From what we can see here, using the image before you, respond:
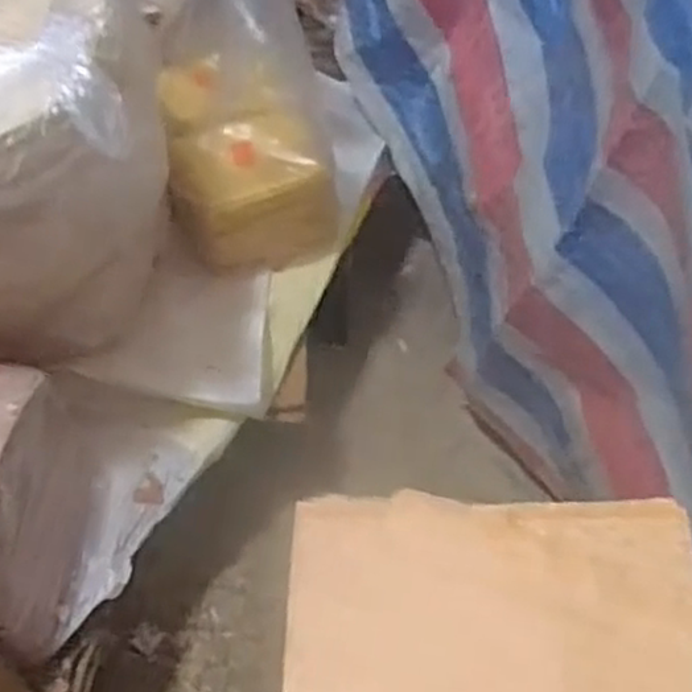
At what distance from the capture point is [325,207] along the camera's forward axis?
1.50 metres

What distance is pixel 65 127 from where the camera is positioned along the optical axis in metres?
1.03

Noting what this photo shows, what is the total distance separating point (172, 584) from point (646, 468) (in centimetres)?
69.7

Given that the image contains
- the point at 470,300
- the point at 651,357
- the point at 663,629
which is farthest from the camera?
the point at 470,300

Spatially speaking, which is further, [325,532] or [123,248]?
[123,248]

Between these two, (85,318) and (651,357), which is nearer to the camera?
(651,357)

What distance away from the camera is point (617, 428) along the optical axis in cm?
124.8

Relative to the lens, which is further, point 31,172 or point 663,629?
point 31,172

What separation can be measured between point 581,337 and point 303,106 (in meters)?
0.54

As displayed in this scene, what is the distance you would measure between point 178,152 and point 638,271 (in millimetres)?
670

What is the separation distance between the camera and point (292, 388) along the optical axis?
1.45m

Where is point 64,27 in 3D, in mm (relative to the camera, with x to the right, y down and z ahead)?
(-312, -352, 1064)

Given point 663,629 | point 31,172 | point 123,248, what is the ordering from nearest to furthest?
1. point 663,629
2. point 31,172
3. point 123,248

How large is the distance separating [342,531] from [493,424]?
0.89 metres

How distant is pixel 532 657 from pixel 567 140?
940mm

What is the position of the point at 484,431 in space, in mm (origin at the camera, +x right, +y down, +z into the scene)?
(227, 141, 1575)

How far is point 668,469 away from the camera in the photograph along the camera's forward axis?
45.96 inches

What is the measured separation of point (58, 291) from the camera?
4.181ft

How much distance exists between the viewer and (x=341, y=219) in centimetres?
163.7

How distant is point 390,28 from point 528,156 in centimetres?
39.8

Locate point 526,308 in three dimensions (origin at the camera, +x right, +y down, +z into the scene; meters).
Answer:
(0.257, -0.053, 1.373)

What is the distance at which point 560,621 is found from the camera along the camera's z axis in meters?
0.63

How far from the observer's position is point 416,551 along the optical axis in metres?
0.66
